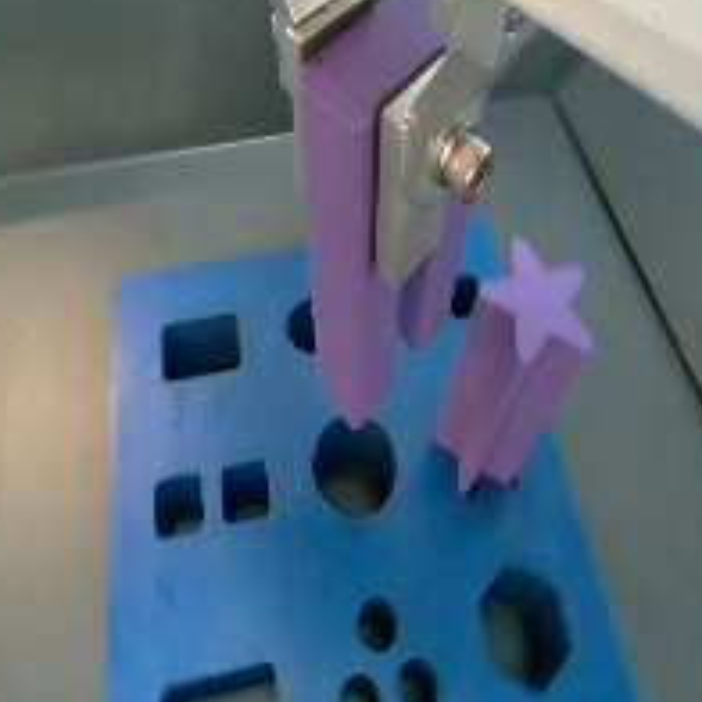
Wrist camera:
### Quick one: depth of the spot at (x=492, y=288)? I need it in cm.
21.2 centimeters or so.

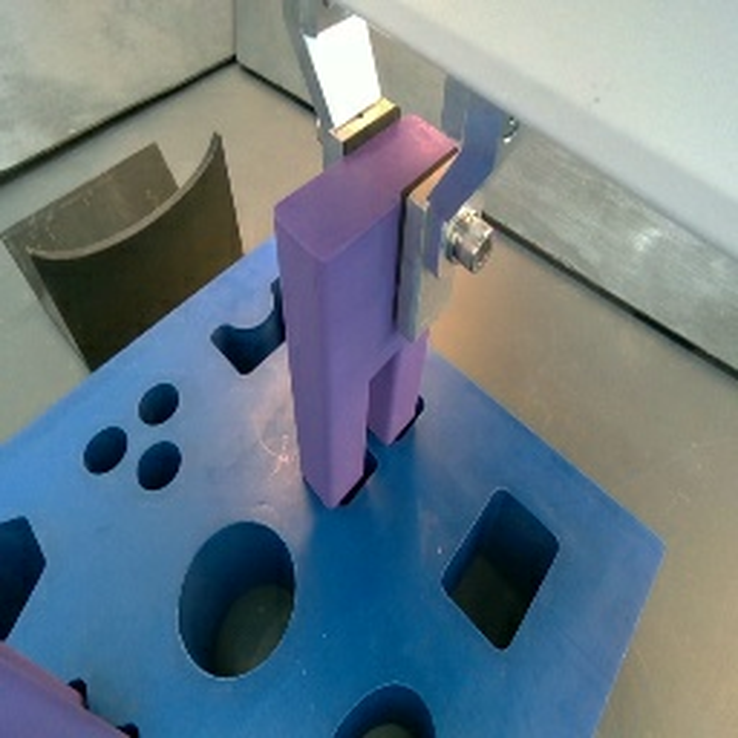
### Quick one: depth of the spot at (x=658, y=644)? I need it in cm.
20.2 centimeters or so.

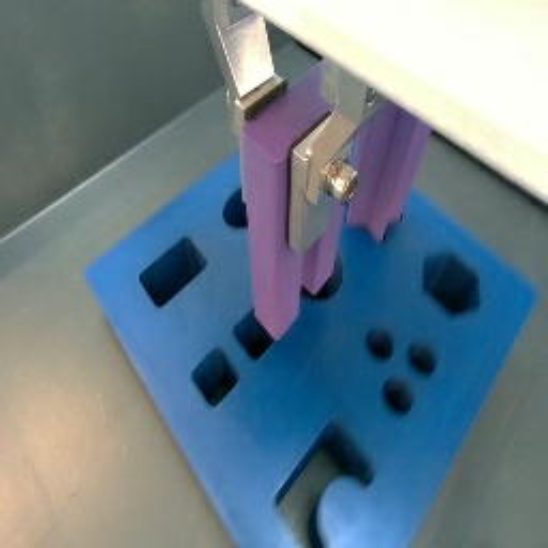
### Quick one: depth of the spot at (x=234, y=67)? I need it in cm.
12.2 centimeters or so.

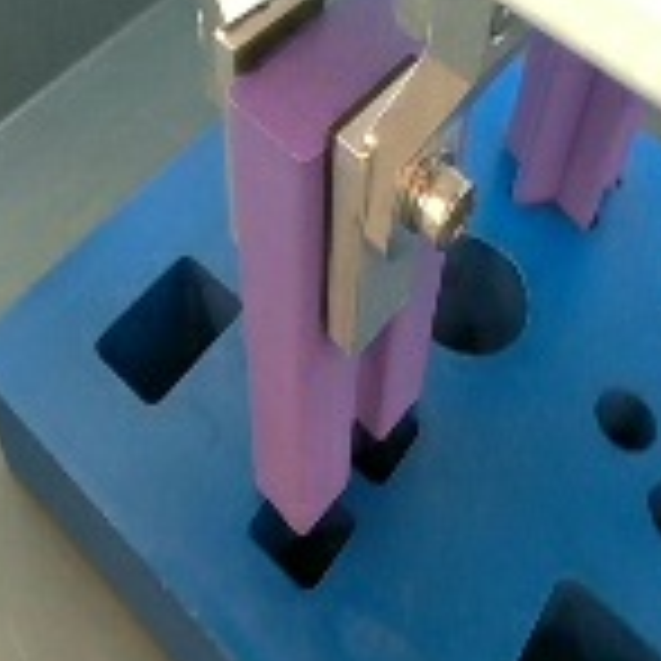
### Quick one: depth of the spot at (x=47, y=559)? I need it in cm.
23.1 centimeters or so.

